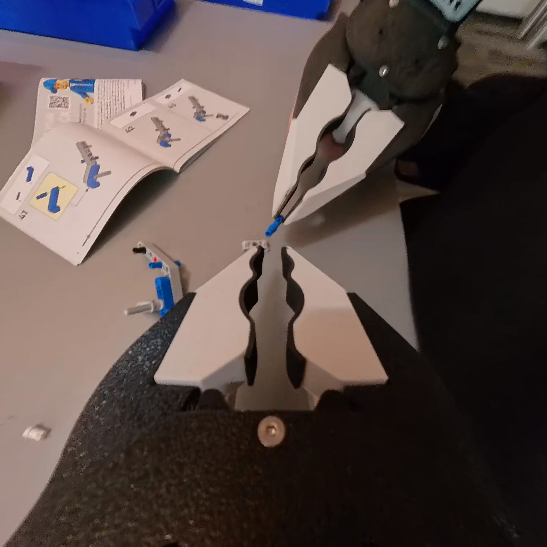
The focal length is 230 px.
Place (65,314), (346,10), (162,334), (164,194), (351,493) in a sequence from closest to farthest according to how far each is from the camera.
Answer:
(351,493) < (162,334) < (65,314) < (164,194) < (346,10)

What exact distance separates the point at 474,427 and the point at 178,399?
0.186m

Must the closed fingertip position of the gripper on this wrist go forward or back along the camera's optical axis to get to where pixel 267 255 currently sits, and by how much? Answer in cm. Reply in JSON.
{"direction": "forward", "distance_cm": 5.0}

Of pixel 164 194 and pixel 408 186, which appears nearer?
pixel 164 194

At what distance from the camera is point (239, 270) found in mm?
110

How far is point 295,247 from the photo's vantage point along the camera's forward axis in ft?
0.684

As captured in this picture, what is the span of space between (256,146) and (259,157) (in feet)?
0.059

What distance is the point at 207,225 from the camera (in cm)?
21.1

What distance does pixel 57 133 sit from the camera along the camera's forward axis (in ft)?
0.683

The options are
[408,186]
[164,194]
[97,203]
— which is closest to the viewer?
[97,203]

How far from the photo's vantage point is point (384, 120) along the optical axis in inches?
6.02

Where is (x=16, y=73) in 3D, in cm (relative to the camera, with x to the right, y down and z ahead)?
(-31.2, -24.3, 27.9)

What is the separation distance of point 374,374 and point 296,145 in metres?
0.143

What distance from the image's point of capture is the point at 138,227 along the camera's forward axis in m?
0.203

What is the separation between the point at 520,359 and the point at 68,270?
1.017 ft

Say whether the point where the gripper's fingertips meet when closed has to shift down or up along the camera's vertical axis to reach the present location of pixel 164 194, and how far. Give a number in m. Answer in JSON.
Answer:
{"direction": "up", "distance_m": 0.062}

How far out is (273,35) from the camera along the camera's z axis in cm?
37.8

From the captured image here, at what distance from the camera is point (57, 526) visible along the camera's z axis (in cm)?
3.9

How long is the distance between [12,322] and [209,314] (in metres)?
0.179

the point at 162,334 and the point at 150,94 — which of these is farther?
the point at 150,94

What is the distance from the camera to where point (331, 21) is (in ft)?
1.569

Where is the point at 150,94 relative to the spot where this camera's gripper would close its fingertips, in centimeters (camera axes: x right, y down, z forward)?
(-15.3, -20.8, 13.3)

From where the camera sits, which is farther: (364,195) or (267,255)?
(364,195)

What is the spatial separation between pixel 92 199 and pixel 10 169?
4.30 inches

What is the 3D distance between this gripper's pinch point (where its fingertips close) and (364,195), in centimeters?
14.8

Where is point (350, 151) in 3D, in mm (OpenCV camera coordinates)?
(52, -82, 154)

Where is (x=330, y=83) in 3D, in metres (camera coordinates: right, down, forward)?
(0.037, -0.124, 0.150)
